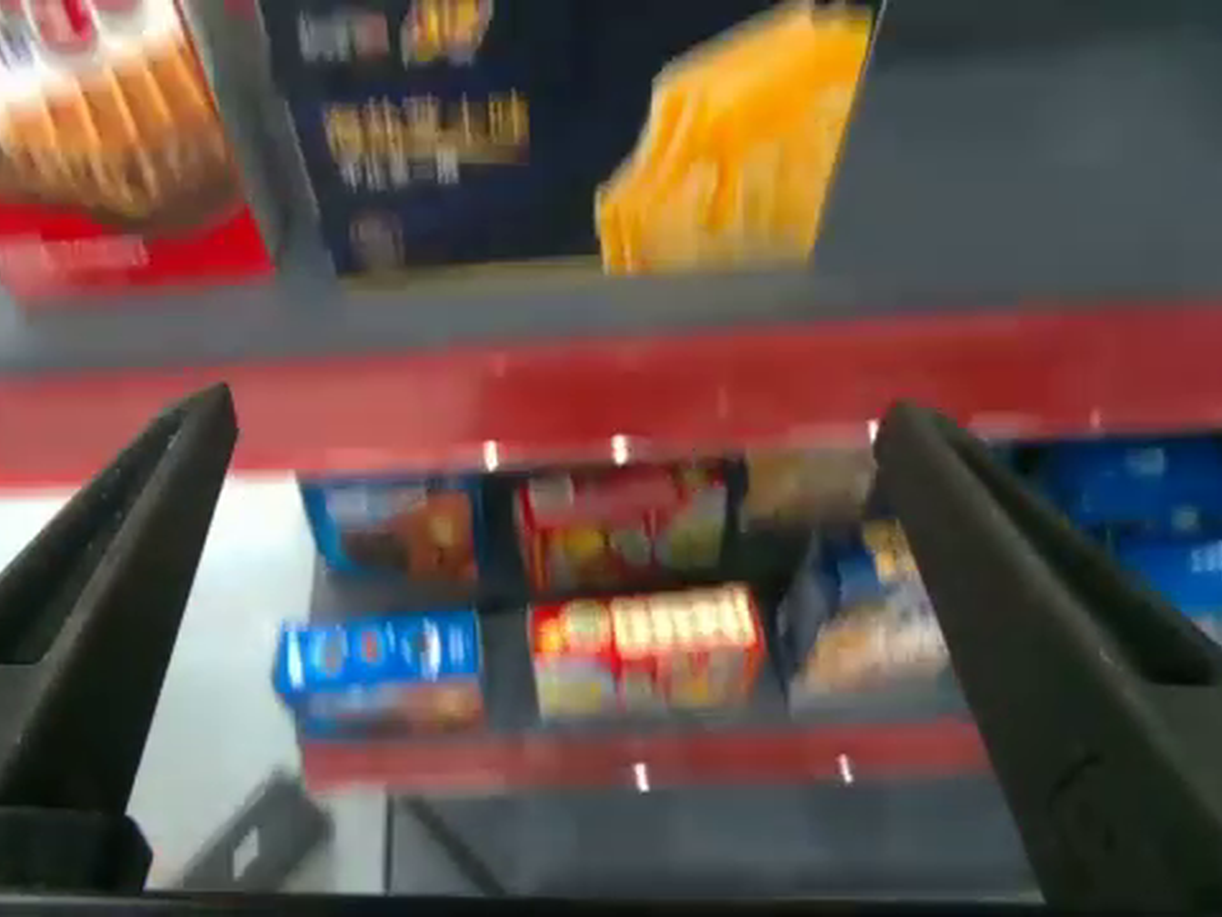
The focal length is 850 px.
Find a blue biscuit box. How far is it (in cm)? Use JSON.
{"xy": [383, 673], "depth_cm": 51.0}
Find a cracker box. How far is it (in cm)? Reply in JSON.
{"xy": [39, 98], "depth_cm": 22.7}
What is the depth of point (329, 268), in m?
0.28
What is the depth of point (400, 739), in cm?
56.5
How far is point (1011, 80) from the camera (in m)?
0.32
